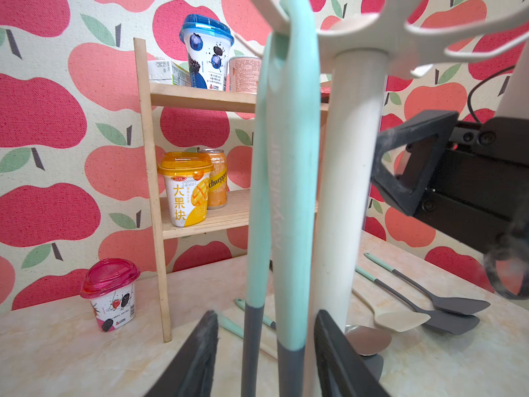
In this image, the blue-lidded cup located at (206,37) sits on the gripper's left.
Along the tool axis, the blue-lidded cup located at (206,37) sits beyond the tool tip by 0.387 meters.
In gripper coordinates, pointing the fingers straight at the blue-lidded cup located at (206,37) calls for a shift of 0.103 meters left and 0.140 meters up.
